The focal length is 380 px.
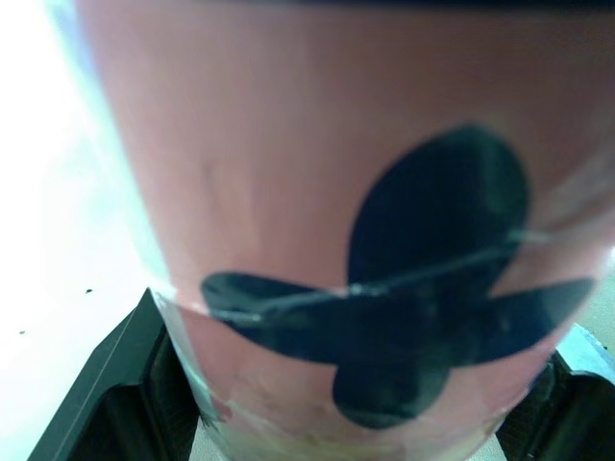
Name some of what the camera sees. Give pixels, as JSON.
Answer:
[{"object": "pink tube", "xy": [347, 239]}]

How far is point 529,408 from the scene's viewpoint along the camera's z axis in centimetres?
6.6

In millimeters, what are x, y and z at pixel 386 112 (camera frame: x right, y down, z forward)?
(9, -13, 43)

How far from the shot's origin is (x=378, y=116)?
43mm

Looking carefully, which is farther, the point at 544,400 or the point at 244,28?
the point at 544,400

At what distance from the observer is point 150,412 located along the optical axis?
61mm

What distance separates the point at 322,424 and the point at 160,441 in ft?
0.094

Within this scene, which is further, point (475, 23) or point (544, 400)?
point (544, 400)

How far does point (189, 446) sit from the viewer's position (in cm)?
7.3

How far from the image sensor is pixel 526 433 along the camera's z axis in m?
0.067

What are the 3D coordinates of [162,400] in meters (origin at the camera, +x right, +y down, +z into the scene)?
(-0.025, 0.029, 0.063)

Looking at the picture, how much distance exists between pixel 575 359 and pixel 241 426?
0.185 feet

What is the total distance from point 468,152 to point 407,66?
0.013m

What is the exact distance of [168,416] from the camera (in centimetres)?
6.5

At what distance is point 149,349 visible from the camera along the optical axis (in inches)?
2.45

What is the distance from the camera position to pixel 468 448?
0.070 m
